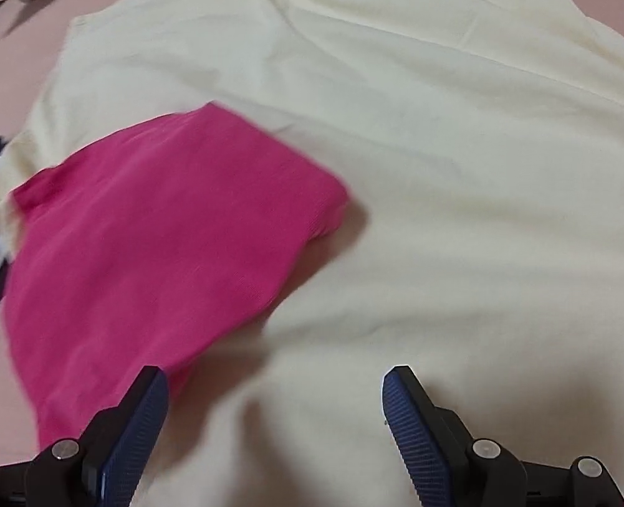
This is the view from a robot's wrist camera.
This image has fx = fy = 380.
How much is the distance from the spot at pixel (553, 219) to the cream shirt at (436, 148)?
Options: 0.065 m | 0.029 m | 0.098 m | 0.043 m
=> 0.065 m
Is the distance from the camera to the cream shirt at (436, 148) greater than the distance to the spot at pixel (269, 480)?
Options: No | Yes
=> Yes
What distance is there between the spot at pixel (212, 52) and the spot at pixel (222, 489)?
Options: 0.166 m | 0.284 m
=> 0.284 m
